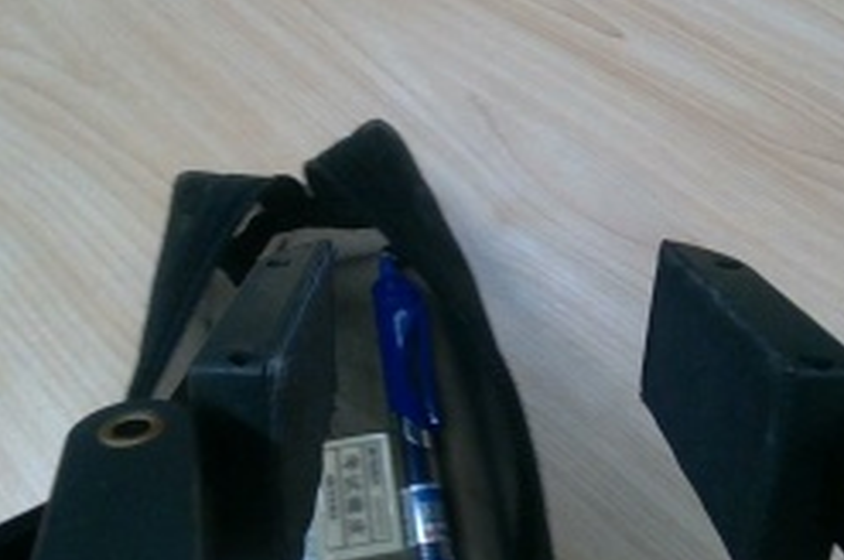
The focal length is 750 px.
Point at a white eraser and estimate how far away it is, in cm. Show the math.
Location: (360, 503)
Endpoints: (346, 437), (363, 559)
Span in pixels = √((363 - 346)² + (559 - 437)²) = 123 px
Actual span ≈ 3.3 cm
Depth = focal length · actual span / span in pixels = 750 · 3.3 / 123 = 20.1 cm
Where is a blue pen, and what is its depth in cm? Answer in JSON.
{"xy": [415, 438], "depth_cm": 21.1}
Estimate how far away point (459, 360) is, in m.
0.227
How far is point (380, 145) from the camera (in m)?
0.195
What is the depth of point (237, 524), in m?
0.076
